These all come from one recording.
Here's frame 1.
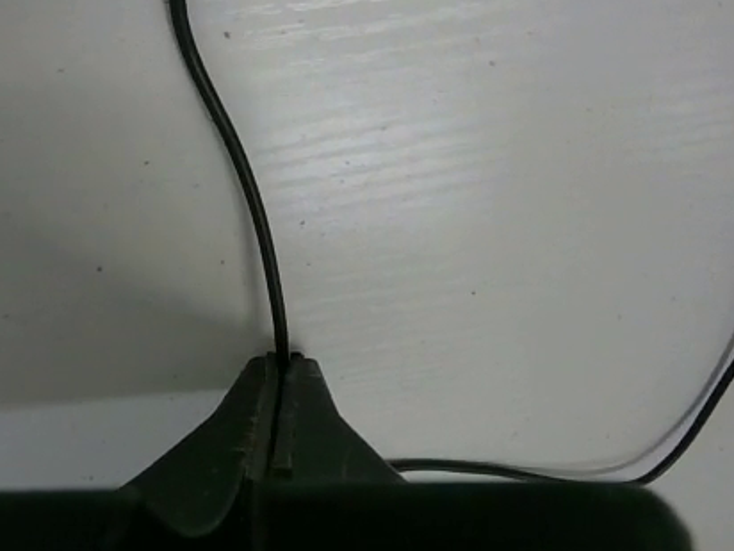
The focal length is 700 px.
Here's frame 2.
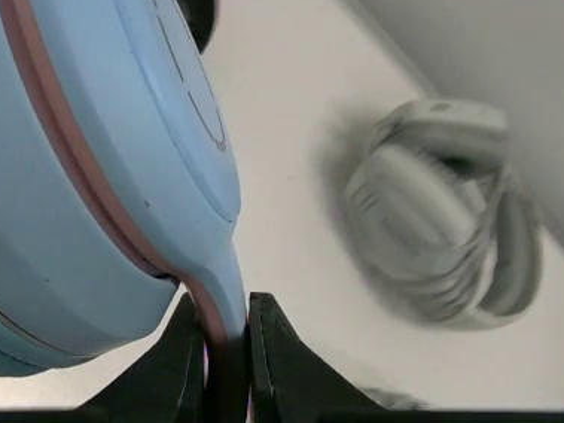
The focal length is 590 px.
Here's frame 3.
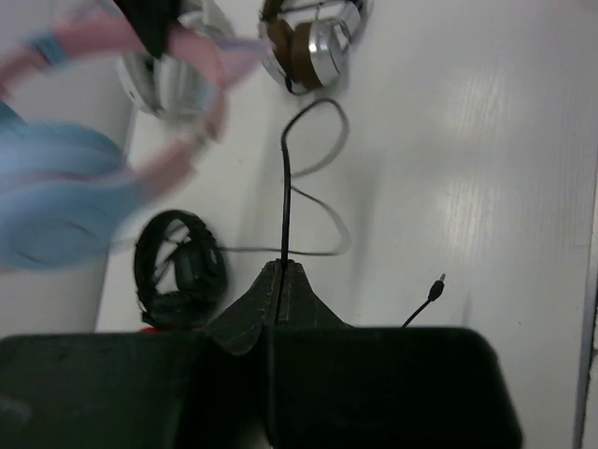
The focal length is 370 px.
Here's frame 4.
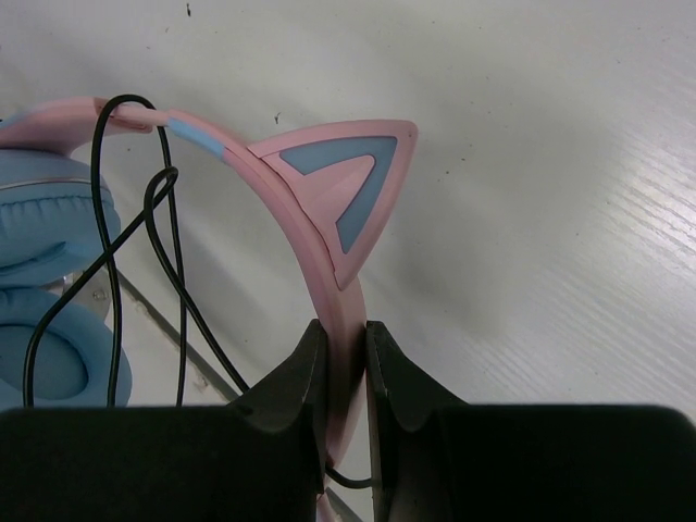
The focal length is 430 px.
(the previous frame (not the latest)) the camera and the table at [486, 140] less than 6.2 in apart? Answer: No.
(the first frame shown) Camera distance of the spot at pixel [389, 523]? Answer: 1.3 in.
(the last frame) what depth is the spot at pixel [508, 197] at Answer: 8.9 in.
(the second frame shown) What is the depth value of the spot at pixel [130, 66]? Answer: 3.3 in.
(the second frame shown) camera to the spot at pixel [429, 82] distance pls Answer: 26.3 in.
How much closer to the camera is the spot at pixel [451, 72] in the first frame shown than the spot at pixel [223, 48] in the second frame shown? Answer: 13.1 in.
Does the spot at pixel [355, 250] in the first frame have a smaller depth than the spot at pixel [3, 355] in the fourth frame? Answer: Yes.
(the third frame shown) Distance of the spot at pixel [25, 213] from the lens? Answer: 6.5 in.
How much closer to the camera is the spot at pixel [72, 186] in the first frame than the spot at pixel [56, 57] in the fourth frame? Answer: 10.2 in.
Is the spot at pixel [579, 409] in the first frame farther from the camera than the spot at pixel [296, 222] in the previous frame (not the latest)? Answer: No.
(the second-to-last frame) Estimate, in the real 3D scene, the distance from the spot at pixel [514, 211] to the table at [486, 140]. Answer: 3.2 in.
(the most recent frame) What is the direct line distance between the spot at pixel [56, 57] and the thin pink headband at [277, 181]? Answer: 15.0 in.
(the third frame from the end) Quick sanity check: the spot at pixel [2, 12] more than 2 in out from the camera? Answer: Yes.
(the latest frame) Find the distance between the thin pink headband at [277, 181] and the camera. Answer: 5.2 in.
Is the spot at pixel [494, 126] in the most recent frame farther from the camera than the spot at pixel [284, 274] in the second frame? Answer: No.
